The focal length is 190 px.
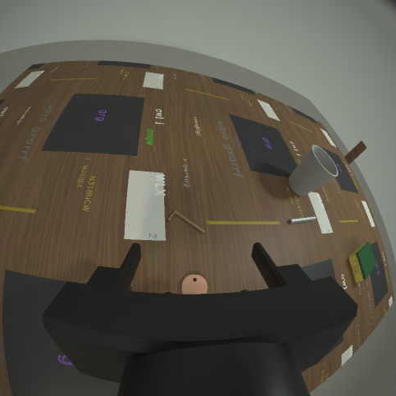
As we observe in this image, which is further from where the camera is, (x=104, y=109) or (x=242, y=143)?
(x=242, y=143)

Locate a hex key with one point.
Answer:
[185, 218]

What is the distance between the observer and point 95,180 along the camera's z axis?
0.20 meters

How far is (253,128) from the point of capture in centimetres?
37.8

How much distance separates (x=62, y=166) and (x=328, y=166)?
417 millimetres

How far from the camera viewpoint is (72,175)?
19.2cm

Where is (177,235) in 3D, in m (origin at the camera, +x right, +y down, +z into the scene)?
(-0.022, 0.041, 0.201)

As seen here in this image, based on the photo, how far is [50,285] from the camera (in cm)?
12.7

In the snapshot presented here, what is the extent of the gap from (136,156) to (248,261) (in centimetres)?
19.5

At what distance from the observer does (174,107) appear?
1.062 feet

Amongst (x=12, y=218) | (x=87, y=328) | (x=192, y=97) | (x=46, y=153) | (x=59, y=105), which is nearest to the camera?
(x=87, y=328)

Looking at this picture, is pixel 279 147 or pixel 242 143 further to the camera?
pixel 279 147

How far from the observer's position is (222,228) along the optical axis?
22.5cm

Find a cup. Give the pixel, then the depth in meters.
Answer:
[313,171], 0.264 meters

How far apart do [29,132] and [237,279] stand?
36.0 centimetres

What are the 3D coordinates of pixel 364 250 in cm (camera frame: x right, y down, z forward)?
(35.3, 10.9, 27.7)

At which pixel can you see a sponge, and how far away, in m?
(362, 261), 0.257 m

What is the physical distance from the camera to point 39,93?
0.24 meters

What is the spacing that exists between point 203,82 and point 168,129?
25.1 cm

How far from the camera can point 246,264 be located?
21.0 cm
